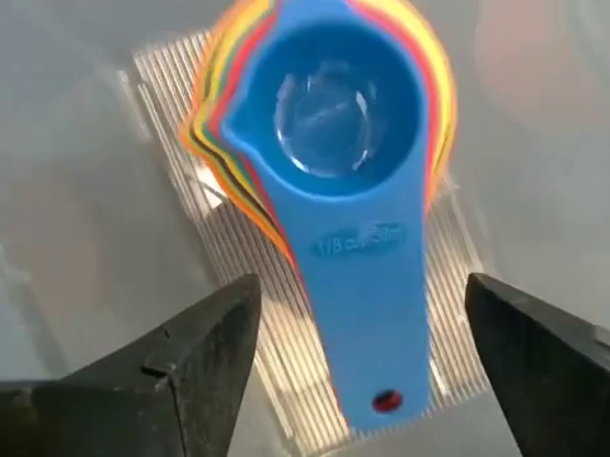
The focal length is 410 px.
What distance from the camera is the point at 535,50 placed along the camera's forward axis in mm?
187

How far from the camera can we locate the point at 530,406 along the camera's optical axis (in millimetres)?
76

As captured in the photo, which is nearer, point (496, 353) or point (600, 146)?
point (496, 353)

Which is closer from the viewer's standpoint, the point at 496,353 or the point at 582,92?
the point at 496,353

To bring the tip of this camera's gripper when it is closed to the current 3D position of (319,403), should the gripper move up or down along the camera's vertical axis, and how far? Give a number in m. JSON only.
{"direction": "down", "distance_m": 0.062}

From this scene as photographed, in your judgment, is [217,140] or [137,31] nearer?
[217,140]

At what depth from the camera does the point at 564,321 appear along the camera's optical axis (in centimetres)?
7.3

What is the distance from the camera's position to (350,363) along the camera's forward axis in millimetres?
114

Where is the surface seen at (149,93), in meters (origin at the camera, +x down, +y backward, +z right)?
(-0.059, -0.182, -0.067)

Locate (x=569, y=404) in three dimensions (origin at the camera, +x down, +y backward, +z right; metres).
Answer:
(0.029, -0.065, 0.044)

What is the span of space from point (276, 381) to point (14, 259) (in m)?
0.126

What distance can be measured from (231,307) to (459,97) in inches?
6.10

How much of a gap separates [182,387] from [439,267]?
0.486 ft

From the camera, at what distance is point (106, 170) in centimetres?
18.4

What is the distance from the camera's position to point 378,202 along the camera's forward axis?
94 mm

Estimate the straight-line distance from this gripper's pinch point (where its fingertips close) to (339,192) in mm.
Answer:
32

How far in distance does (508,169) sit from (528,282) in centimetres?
5.5

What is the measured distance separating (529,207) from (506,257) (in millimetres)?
26

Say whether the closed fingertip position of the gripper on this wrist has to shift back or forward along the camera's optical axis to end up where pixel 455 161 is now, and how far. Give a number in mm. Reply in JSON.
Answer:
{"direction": "forward", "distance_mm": 79}

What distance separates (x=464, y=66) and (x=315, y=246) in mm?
140

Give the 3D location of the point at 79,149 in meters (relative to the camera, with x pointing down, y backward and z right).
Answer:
(-0.034, -0.183, -0.097)

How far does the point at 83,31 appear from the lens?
0.181 metres

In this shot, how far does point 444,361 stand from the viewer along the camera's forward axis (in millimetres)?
189

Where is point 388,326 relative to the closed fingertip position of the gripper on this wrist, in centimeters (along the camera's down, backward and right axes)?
(0.8, -0.1, 0.5)

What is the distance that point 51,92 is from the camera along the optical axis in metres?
0.182
